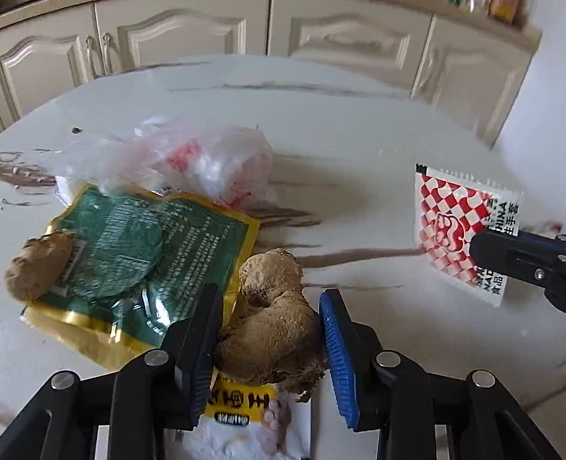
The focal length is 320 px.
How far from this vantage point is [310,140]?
9.63 inches

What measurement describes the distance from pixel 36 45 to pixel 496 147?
1480mm

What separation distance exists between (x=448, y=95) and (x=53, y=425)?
1.06 meters

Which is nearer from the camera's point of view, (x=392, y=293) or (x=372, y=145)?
(x=392, y=293)

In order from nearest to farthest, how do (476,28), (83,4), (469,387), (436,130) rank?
(469,387) < (436,130) < (83,4) < (476,28)

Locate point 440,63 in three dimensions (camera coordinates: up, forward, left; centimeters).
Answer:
(45.9, 76.6, -44.7)

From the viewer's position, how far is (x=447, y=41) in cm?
71.4

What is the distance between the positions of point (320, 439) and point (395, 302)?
7.7 centimetres

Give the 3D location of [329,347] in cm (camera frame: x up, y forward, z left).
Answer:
(-3.8, 10.1, -1.5)

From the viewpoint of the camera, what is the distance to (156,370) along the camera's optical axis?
0.07 metres

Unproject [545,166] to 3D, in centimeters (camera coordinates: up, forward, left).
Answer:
(18.5, 78.1, -83.0)

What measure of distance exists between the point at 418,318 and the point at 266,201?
108 mm

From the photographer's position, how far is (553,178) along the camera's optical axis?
760mm

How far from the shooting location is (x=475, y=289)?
0.517ft

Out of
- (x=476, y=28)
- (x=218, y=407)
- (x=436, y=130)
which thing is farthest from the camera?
(x=476, y=28)

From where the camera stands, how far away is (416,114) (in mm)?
296

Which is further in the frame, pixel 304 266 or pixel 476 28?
pixel 476 28

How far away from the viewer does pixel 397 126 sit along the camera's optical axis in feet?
0.90

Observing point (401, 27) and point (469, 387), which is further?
point (401, 27)

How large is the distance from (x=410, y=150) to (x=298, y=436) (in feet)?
0.73

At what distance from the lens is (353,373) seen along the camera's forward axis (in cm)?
7.4

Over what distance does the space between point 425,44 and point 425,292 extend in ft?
2.71

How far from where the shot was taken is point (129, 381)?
65mm
